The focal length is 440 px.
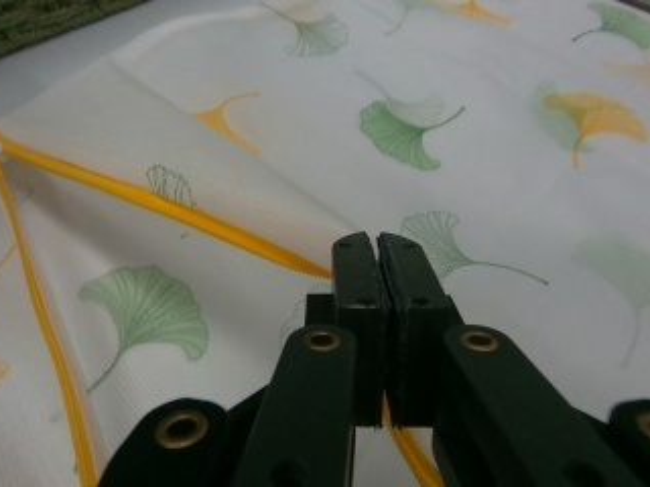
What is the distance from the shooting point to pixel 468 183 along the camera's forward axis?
209 mm

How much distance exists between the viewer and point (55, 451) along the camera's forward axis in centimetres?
13.4

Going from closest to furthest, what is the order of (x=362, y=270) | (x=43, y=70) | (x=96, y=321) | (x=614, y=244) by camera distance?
1. (x=362, y=270)
2. (x=96, y=321)
3. (x=614, y=244)
4. (x=43, y=70)

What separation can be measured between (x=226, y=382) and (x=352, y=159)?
0.388 feet

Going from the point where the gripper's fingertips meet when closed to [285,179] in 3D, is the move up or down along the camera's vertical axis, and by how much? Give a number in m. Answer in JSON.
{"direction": "up", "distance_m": 0.037}

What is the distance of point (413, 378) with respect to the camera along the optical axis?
3.15 inches

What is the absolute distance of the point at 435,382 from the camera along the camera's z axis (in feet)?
0.260

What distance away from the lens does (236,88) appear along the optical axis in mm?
238

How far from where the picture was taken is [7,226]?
17.8 centimetres

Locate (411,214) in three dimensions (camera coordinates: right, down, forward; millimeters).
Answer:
(39, -13, 196)

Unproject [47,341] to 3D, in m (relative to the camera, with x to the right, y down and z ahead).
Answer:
(-0.096, 0.034, 0.153)

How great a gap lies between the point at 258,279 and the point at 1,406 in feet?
0.300

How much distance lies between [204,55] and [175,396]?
0.632 feet

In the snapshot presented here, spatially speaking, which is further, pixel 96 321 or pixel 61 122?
pixel 61 122

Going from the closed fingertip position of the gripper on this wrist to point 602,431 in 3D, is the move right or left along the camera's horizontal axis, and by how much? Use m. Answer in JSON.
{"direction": "right", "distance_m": 0.027}

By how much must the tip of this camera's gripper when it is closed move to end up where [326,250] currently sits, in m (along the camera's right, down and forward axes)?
(-0.011, -0.006, 0.062)

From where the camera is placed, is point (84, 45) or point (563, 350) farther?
point (84, 45)

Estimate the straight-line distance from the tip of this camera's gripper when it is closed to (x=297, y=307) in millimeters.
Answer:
60

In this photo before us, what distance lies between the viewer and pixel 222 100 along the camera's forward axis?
232mm

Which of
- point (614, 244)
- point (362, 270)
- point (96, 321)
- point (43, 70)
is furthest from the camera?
point (43, 70)

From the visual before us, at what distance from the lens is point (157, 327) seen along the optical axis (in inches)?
6.23

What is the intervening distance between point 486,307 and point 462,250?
0.089 ft

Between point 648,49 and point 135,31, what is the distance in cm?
33.1

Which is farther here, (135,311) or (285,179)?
(285,179)

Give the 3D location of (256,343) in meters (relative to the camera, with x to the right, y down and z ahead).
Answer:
(-0.024, 0.036, 0.157)

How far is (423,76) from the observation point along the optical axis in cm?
25.5

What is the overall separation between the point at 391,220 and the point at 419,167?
0.037 m
